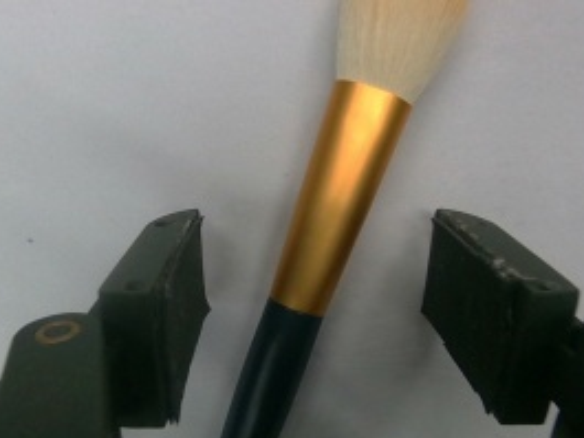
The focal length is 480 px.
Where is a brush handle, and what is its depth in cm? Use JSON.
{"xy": [285, 335], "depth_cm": 9.7}
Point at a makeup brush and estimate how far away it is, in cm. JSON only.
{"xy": [395, 31], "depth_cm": 8.5}
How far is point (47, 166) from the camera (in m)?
0.105
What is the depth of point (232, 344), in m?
0.107
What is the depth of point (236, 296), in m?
0.105
